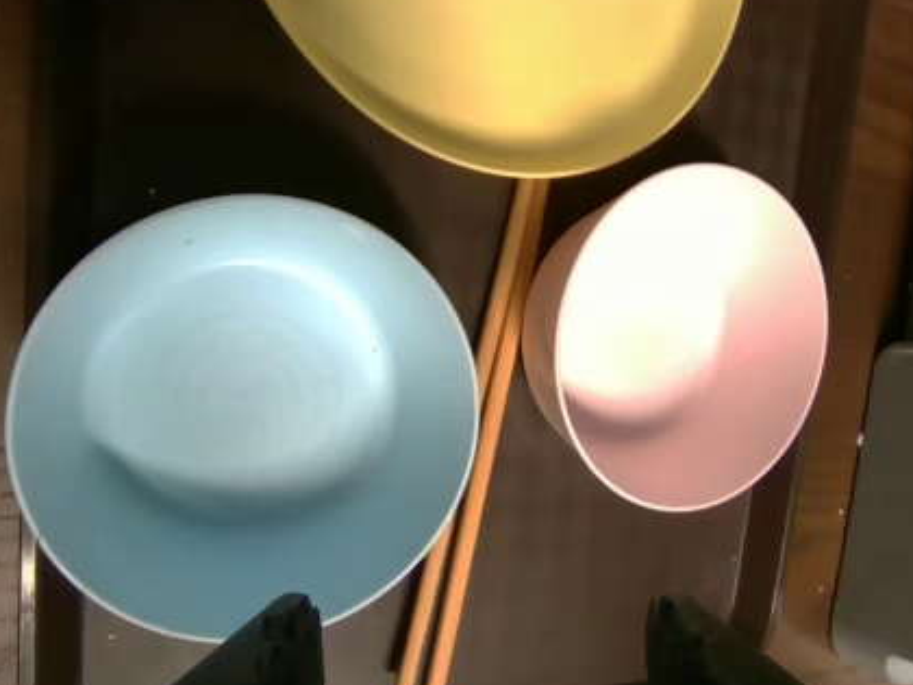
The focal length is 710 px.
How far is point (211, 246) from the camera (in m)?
0.209
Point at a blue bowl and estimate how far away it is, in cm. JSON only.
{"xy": [244, 409], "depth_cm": 22.6}
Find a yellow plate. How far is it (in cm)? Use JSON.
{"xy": [529, 81], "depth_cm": 24.3}
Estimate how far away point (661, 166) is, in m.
0.281
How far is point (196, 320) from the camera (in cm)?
21.6
